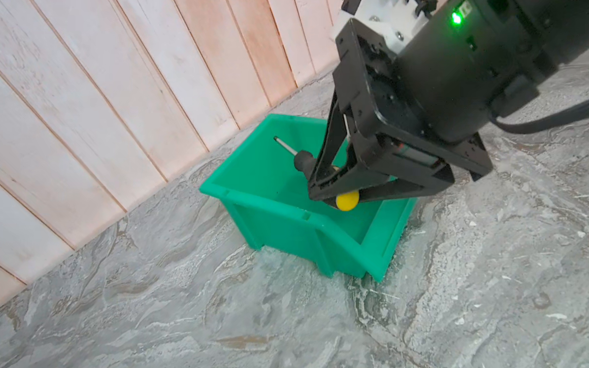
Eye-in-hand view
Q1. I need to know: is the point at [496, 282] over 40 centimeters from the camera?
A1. No

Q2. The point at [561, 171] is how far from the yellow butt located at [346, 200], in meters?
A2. Roughly 0.243 meters

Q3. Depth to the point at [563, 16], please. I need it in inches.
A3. Roughly 4.5 inches

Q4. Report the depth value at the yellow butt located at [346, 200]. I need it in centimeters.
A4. Roughly 22.9 centimeters

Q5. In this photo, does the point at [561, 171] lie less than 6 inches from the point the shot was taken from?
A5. No

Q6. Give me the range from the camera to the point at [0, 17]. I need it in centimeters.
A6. Roughly 40.5 centimeters

